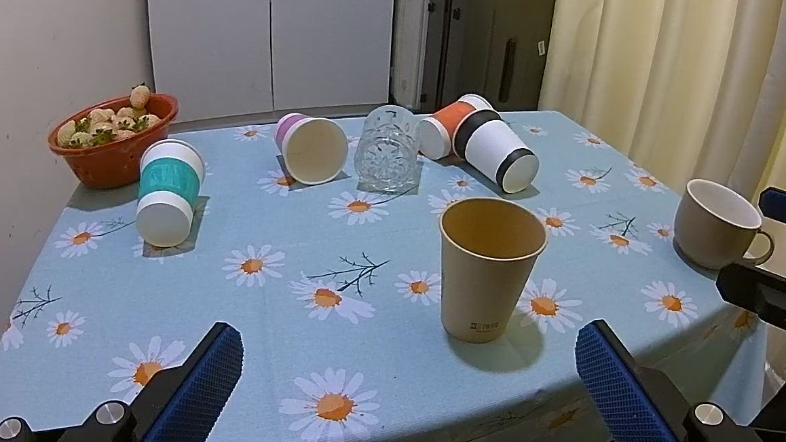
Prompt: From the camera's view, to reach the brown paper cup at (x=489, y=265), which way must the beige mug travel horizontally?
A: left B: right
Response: A

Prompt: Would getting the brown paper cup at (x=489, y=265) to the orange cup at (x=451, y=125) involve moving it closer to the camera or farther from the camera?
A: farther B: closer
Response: A

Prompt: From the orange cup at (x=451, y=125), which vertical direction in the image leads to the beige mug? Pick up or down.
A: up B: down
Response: B

